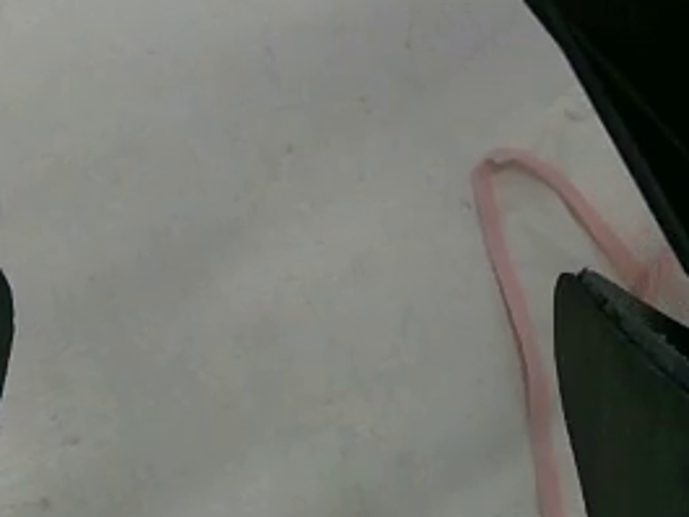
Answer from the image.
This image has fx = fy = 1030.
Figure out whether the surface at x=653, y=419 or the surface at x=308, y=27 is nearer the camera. The nearer to the camera, of the surface at x=308, y=27 and the surface at x=653, y=419, is the surface at x=653, y=419.
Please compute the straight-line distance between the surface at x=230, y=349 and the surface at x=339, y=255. The estimated distance from the surface at x=339, y=255 to the surface at x=230, y=349 is 2.1 inches.
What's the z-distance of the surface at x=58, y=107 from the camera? From the lens, the surface at x=58, y=107 is about 13.5 inches away.
